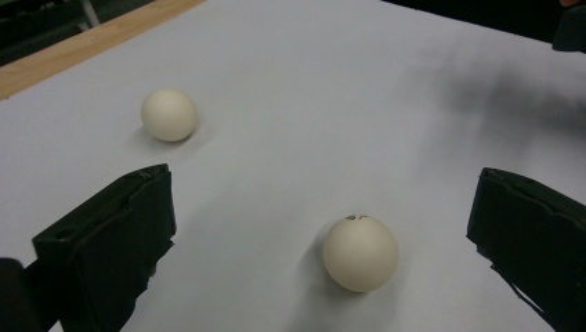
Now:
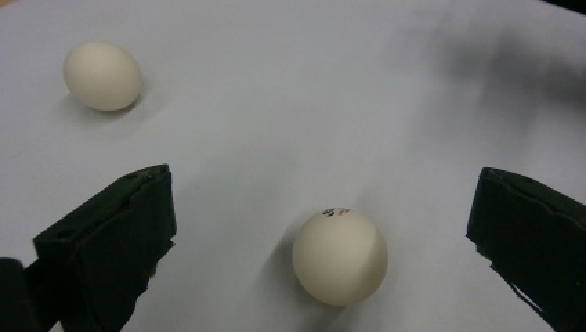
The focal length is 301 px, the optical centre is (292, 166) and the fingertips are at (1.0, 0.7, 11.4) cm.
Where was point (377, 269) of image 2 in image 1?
[390, 260]
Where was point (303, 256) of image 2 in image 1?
[330, 252]
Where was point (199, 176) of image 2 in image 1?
[242, 192]
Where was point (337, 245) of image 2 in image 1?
[358, 240]
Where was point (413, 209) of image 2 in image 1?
[422, 220]
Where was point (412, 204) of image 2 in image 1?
[420, 215]
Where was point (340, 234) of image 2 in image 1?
[360, 232]
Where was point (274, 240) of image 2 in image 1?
[307, 242]
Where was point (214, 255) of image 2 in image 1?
[257, 254]
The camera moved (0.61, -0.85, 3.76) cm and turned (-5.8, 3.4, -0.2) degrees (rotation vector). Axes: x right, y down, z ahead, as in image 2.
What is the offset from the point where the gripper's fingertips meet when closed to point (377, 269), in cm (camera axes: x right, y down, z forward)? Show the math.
Match in image 1: (390, 260)
Lens distortion: small
Corrected for the turn = (390, 260) rotated by (5.8, -3.4, 0.2) degrees = (368, 226)
Disparity in y = 226 - 269 = -43 px
Pixels from centre = 226 - 166 = 60 px
Depth = (focal length * move down - pixels from centre * move ahead) / disparity = (301 * (-0.85) - 60 * 3.76) / (-43) = (-255.85 - 225.6) / (-43) = -481.45 / (-43) = 11.2 cm
Right of the camera = (x - centre x) * depth / focal length = (377 - 292) * 11.2 / 301 = 3.2 cm
Down from the camera = (y - centre y) * depth / focal length = (269 - 166) * 11.2 / 301 = 3.8 cm
Offset = (right, down, depth) - fingertips = (3.2, 3.8, 11.2) - (1.0, 0.7, 11.4) = (2.2, 3.1, -0.2) cm
If I closed now, would that point be between the fingertips? no
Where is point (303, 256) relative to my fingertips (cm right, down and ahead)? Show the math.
Match in image 1: (330, 252)
Lens distortion: small
Corrected for the turn = (330, 252) rotated by (5.8, -3.4, 0.2) degrees = (311, 220)
Disparity in y = 220 - 256 = -36 px
Pixels from centre = 220 - 166 = 54 px
Depth = (focal length * move down - pixels from centre * move ahead) / disparity = (301 * (-0.85) - 54 * 3.76) / (-36) = (-255.85 - 203.04) / (-36) = -458.89 / (-36) = 12.7 cm
Right of the camera = (x - centre x) * depth / focal length = (303 - 292) * 12.7 / 301 = 0.5 cm
Down from the camera = (y - centre y) * depth / focal length = (256 - 166) * 12.7 / 301 = 3.8 cm
Offset = (right, down, depth) - fingertips = (0.5, 3.8, 12.7) - (1.0, 0.7, 11.4) = (-0.5, 3.1, 1.3) cm
If I closed now, would that point be between the fingertips? no
